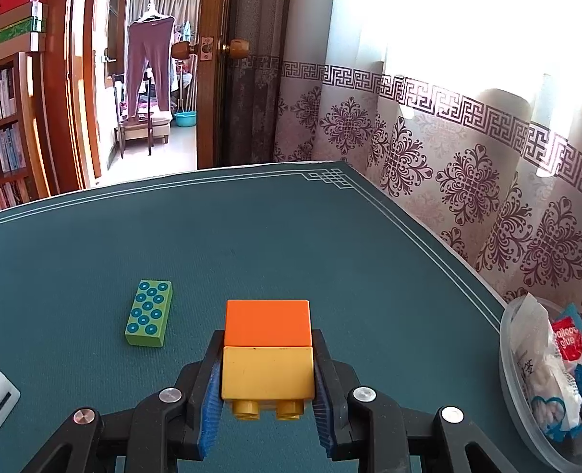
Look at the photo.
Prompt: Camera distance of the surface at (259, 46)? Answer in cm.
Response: 79.9cm

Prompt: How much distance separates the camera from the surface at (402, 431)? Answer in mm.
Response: 58mm

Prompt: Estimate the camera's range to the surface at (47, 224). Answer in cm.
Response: 29.9cm

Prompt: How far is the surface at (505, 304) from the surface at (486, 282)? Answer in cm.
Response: 4.3cm

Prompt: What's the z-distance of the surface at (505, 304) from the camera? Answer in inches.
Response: 12.0in

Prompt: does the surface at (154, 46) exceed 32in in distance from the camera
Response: yes

